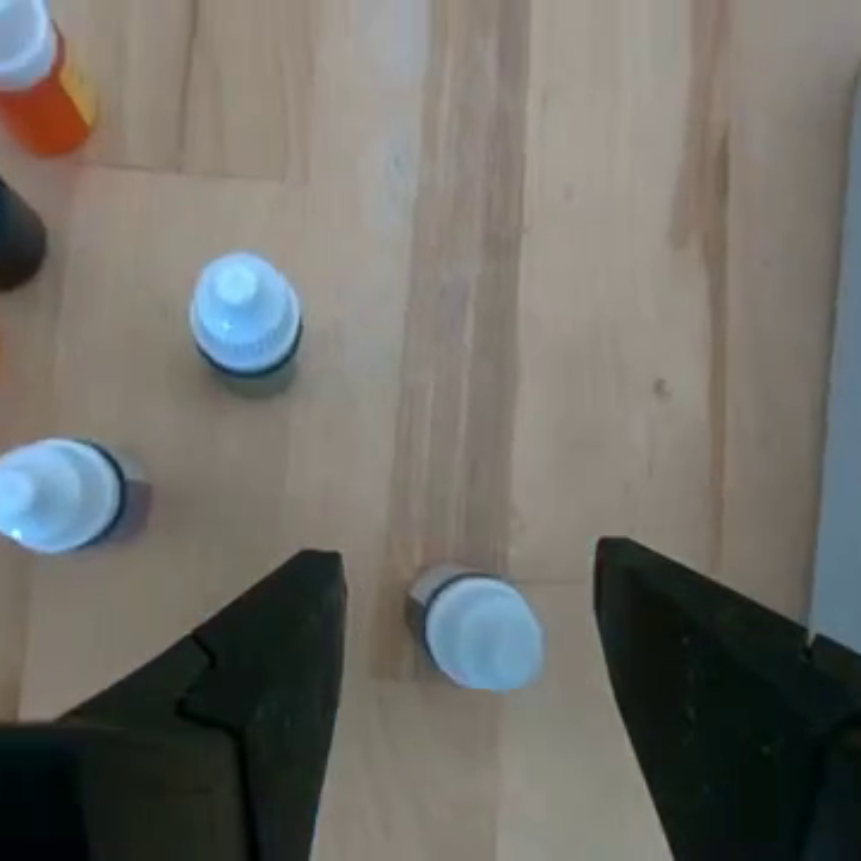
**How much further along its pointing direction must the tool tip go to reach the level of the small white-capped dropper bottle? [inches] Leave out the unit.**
0.2

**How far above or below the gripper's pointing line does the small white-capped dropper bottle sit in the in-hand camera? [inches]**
0.6 down

